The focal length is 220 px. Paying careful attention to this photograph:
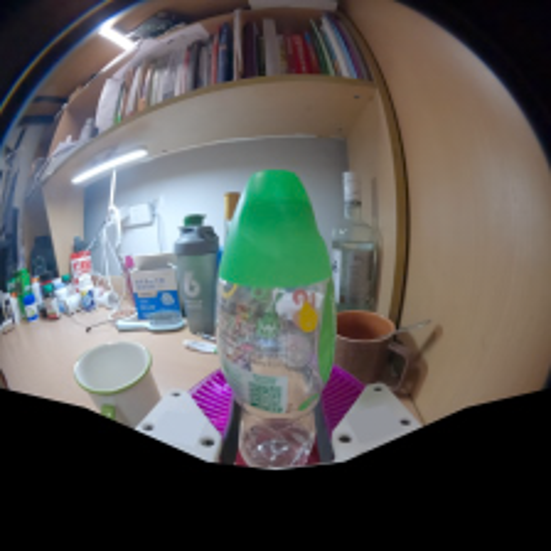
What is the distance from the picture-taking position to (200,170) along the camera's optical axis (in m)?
0.617

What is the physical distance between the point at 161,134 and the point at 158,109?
116 mm

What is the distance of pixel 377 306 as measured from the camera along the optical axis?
1.094ft

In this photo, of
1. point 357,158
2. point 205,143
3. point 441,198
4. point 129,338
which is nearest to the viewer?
point 441,198

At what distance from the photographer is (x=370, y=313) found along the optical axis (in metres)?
0.298

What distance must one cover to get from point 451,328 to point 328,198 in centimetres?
52.5

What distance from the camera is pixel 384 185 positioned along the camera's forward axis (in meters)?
0.288

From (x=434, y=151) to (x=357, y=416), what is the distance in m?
0.273

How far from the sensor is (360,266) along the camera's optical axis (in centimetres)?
33.3

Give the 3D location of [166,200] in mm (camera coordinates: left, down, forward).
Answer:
(380, -257, 647)

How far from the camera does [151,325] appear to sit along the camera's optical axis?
412 millimetres

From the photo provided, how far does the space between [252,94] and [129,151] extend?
1.166 feet

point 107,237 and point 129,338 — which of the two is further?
point 107,237

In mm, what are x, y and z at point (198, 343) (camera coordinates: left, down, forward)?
(146, 129, 373)

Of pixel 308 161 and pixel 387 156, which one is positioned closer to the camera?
pixel 387 156

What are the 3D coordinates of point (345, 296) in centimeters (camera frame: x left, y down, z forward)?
(-11.8, 3.7, 34.8)

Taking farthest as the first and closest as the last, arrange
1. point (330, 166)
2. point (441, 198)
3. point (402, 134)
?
point (330, 166) > point (402, 134) > point (441, 198)

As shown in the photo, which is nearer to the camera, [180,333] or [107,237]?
[180,333]

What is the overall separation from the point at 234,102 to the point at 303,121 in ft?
0.554

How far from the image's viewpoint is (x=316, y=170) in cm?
58.7

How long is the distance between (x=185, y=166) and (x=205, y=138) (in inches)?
8.64

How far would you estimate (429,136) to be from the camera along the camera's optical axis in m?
0.166

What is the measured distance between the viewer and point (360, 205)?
33.3 centimetres
